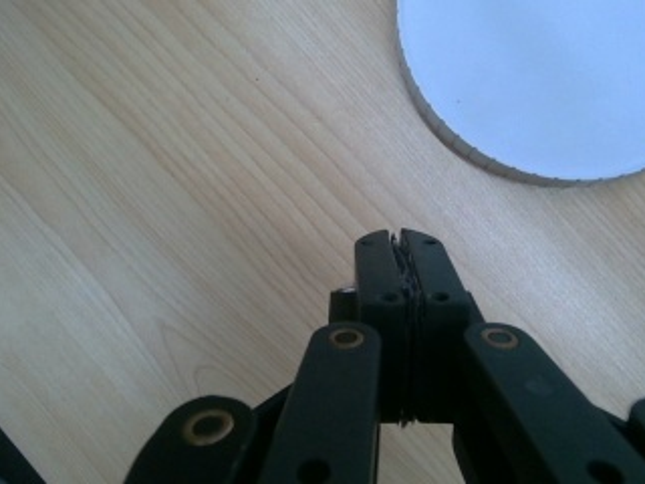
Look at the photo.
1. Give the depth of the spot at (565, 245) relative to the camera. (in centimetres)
20.5
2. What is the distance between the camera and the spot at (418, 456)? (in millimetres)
211
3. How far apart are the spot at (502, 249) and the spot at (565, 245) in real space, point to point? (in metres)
0.030
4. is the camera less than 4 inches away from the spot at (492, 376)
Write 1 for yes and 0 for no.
1
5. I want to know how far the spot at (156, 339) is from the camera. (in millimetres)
233
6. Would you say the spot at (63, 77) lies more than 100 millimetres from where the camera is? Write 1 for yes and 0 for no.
1
